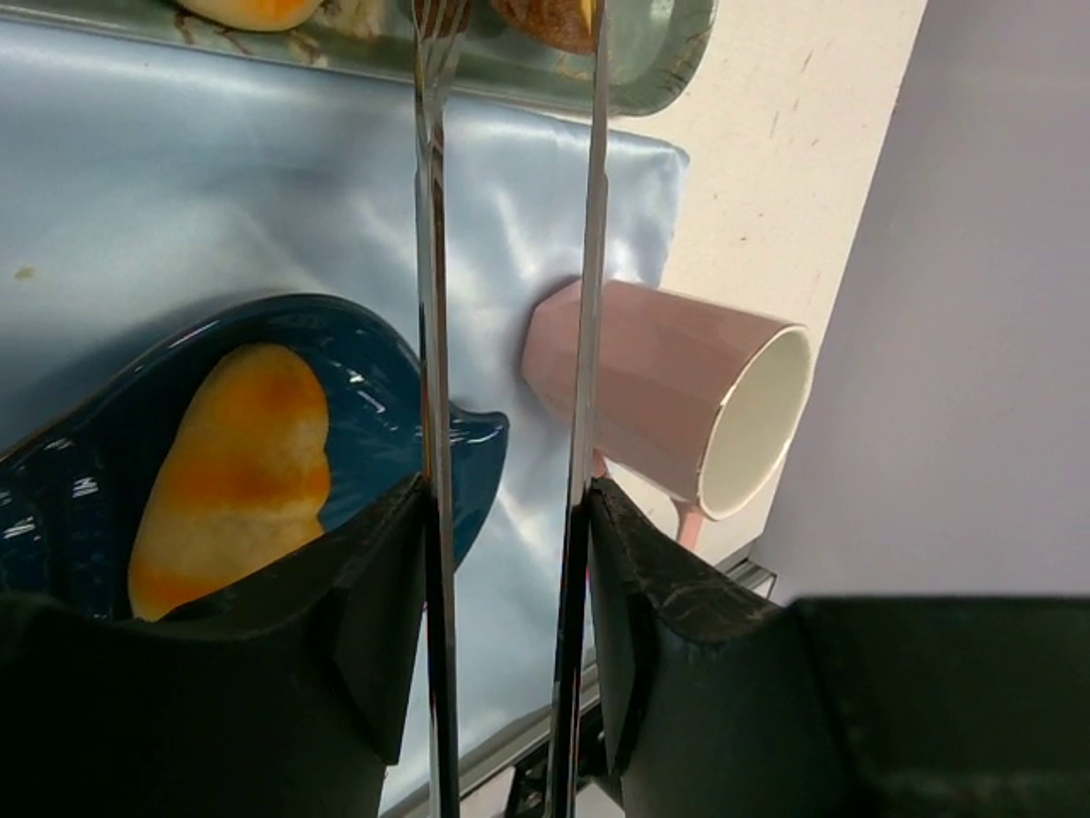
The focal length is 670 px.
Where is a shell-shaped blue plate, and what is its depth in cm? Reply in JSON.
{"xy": [77, 481], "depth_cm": 17.5}
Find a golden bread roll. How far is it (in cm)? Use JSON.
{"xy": [240, 489], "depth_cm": 19.0}
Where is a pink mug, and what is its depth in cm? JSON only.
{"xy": [702, 379], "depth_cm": 24.1}
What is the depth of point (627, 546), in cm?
10.0
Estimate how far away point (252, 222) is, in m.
0.20
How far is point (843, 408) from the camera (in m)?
0.65
